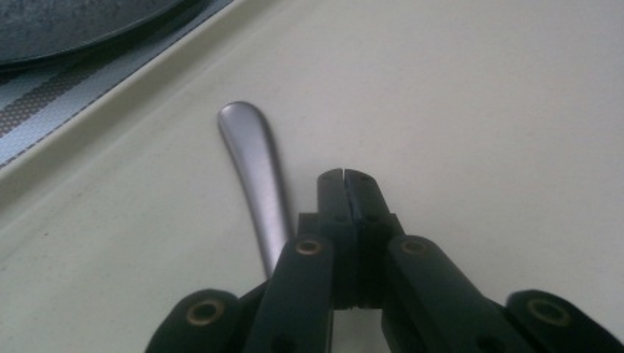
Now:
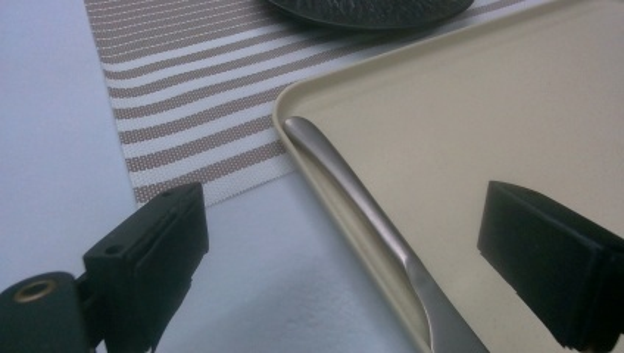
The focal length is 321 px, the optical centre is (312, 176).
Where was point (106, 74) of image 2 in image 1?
out of view
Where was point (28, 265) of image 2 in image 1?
out of view
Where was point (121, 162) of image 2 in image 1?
out of view
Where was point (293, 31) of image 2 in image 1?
out of view
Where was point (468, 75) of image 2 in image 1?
[272, 87]
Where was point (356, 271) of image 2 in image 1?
out of view
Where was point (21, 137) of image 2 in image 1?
out of view
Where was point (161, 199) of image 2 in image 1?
on the gripper
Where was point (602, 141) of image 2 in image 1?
[490, 161]
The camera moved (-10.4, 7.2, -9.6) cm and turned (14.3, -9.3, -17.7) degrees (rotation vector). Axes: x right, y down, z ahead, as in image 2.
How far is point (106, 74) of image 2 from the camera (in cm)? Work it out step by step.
In image 1: out of view, so can't triangulate
Depth ≈ 22.8 cm
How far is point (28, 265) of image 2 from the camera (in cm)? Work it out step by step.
In image 1: out of view, so can't triangulate
Depth ≈ 15.1 cm
